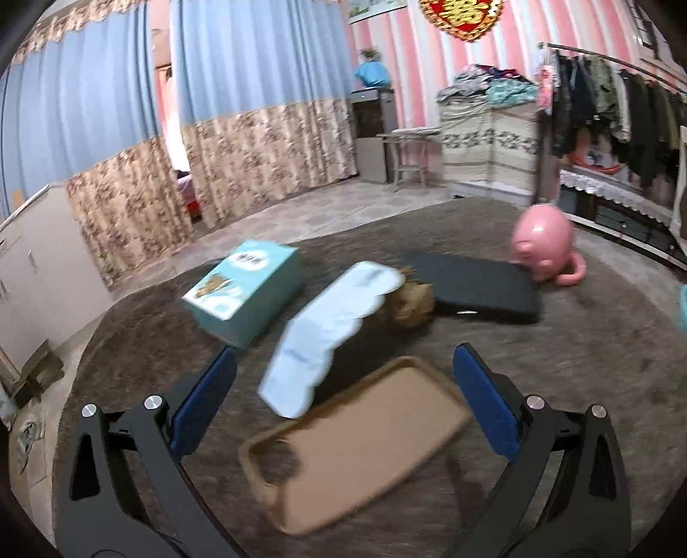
Can you measure the pale blue wrapper seen at (331, 331) to the black pouch seen at (477, 288)? Report lengths in mm. Digits only.
153
Could you estimate how far the crumpled brown scrap seen at (412, 301) is from the camera? Report lengths in mm. Digits only.
209
Relative to the camera, is the black pouch seen at (477, 288) farther off than the spot at (509, 167)?
no
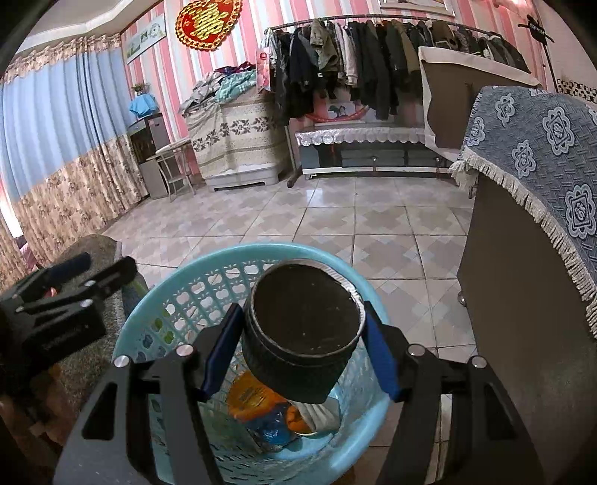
Can you measure the spot at (142, 277) to the dark cylindrical can seen at (302, 328)? Report lengths in mm. Digits only.
735
Could you estimate how far the dark cylindrical can seen at (302, 328) is from the camera? Report lengths in mm. Digits only.
99
Relative to the camera, is the spot at (355, 85) farther off than the spot at (476, 210)?
yes
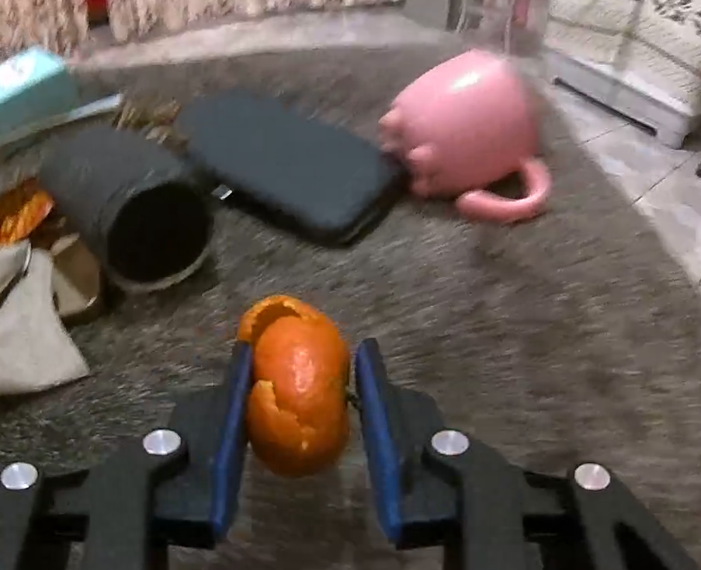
Can you measure the flat black case seen at (294, 177) to the pink pig-shaped mug seen at (465, 130)? Report lengths in mm. Digits only.
96
Could you estimate how far the black tube seen at (139, 208) is from the camera? Report lengths in mm. Digits only.
177
Relative to the camera, is the flat black case seen at (294, 177) farther off than the curled orange peel seen at (298, 402)?
yes
